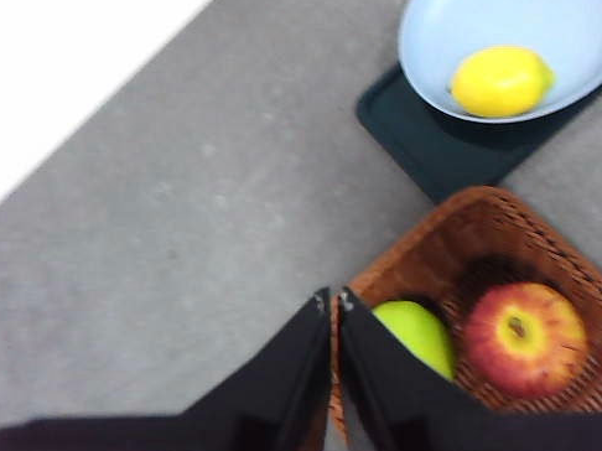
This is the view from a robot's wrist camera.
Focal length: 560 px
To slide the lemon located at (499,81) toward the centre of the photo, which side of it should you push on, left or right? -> Right
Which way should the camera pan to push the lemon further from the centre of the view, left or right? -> Left
